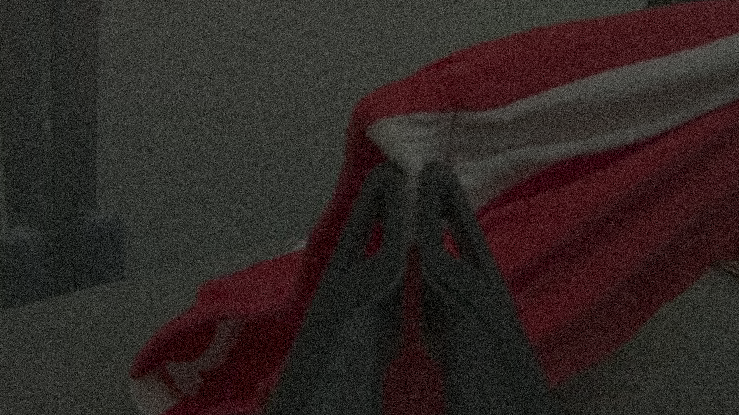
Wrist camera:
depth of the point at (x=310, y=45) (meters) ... 0.666
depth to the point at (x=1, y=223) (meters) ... 0.560
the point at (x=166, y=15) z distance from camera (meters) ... 0.550
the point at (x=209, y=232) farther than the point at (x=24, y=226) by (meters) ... 0.141
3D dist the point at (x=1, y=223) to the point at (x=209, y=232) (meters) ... 0.216
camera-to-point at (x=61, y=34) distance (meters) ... 0.506
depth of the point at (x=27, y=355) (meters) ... 0.287
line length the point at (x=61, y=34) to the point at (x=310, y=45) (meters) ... 0.255
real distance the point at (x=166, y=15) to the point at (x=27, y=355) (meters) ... 0.362
